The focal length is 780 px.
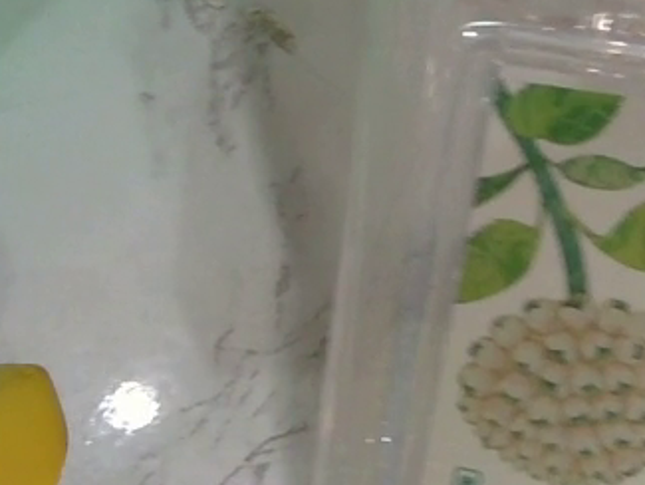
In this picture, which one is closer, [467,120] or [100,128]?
[467,120]

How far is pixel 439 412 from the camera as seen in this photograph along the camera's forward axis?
0.282ft

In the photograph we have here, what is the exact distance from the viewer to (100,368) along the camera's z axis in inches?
6.00

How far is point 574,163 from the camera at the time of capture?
0.075 m

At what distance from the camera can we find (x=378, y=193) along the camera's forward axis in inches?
5.42

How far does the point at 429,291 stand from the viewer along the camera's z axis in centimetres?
8.4

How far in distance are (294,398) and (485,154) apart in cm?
8.3

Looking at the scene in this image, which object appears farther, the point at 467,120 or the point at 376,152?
the point at 376,152

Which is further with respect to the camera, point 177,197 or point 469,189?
point 177,197

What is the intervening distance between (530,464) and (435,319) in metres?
0.019

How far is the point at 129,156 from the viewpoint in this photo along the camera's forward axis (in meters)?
0.145

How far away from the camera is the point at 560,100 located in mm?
74

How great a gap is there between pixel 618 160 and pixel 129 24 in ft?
0.318

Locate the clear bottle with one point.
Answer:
(574,352)

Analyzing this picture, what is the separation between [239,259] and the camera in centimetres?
14.5

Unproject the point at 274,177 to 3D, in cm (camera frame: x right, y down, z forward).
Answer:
(-0.8, -1.2, 14.2)

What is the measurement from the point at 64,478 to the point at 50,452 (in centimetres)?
5.9

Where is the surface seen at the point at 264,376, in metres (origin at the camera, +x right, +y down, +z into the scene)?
(-0.010, 0.024, 0.149)
